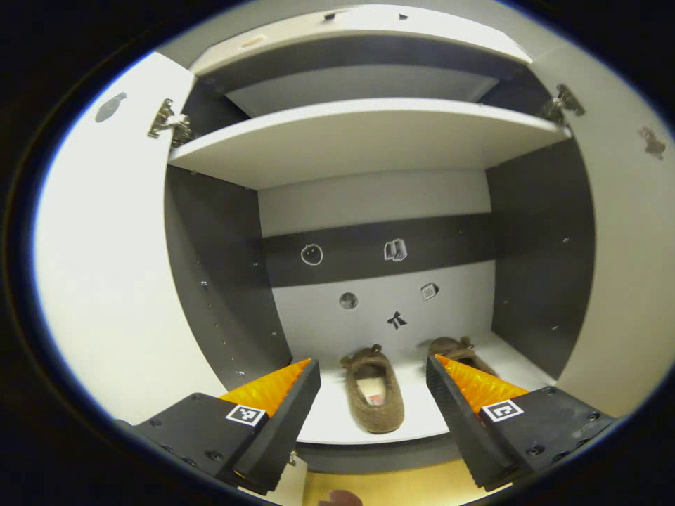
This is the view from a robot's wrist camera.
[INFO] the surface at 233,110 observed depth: 29.7 cm
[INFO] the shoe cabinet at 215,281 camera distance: 27.7 cm
